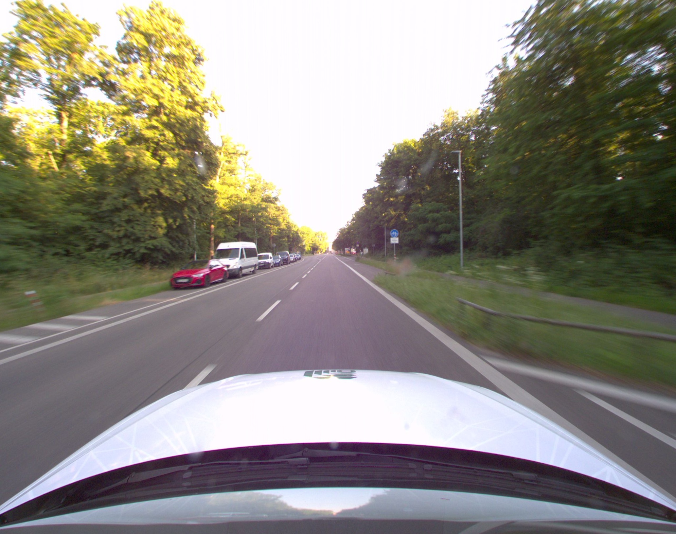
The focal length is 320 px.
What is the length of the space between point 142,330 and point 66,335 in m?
1.52

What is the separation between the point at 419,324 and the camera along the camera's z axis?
651 centimetres

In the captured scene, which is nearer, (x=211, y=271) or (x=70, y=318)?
(x=70, y=318)

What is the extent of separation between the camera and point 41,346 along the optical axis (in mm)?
5533

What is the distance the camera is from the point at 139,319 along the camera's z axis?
761 centimetres

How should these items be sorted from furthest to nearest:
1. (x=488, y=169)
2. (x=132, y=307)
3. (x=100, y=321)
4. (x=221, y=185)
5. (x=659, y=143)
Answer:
(x=221, y=185)
(x=488, y=169)
(x=659, y=143)
(x=132, y=307)
(x=100, y=321)

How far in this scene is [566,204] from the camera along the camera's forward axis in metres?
14.5

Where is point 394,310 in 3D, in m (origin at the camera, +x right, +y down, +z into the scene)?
(1.39, 1.05, 8.04)

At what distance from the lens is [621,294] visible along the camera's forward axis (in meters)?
9.93

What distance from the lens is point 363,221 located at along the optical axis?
229ft

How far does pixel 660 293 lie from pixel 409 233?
1153 inches

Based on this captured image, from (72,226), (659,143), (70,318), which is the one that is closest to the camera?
(70,318)

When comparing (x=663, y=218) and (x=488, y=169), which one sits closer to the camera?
(x=663, y=218)

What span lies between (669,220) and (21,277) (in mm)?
25588

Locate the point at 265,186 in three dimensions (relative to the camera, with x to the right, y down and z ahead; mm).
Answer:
(-13975, -15215, 59154)

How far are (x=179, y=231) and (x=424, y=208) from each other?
77.1 ft

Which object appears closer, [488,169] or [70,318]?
[70,318]

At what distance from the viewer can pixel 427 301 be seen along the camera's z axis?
8394mm

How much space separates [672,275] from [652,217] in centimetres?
420

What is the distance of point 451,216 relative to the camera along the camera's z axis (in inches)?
1161

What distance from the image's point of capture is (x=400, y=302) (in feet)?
30.5

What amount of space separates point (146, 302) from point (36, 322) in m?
2.97

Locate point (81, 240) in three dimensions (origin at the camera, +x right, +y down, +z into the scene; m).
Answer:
(-16.91, -1.71, 20.14)
